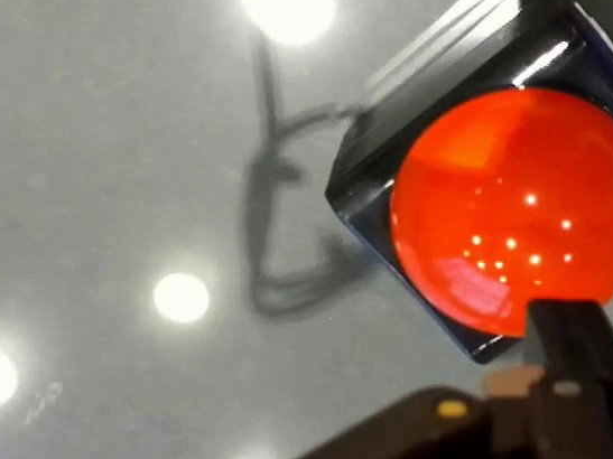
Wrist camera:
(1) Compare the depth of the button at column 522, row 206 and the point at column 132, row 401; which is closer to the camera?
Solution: button at column 522, row 206
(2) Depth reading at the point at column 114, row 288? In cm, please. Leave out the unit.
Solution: 41.6
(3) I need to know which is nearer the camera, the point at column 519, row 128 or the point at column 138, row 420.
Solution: point at column 519, row 128
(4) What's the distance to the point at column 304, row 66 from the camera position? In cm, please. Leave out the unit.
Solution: 35.6
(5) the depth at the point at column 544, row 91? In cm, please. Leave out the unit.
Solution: 25.8
